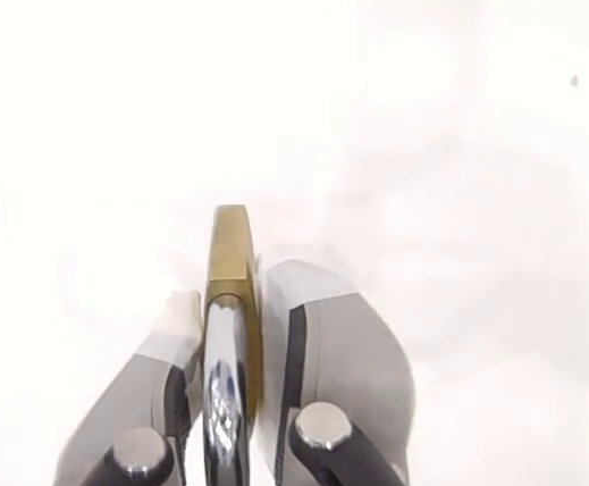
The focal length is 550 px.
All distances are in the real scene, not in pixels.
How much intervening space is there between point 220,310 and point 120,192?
0.094 m

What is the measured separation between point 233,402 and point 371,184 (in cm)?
9.0

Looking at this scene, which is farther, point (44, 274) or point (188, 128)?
point (44, 274)

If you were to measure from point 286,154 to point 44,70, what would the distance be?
0.267 feet

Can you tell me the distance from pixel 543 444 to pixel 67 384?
0.626 feet

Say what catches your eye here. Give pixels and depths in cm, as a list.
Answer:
- lock (225, 248): 11.7 cm

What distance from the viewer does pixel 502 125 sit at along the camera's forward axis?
0.505ft

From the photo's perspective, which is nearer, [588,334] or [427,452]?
[588,334]

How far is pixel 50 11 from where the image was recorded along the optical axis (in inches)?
6.51

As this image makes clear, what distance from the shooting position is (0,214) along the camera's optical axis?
0.651 ft

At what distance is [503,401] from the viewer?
7.35 inches

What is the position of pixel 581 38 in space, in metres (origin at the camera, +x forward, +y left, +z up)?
(0.142, -0.070, 0.049)

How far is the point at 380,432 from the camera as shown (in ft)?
0.304

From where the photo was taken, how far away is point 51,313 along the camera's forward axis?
21.3cm

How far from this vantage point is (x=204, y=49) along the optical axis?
16.1 cm

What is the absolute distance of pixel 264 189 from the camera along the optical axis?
0.572 feet

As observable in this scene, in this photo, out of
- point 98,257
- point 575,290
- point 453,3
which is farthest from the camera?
point 98,257

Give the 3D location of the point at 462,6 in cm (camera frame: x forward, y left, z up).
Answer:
(14.5, -4.1, 5.8)
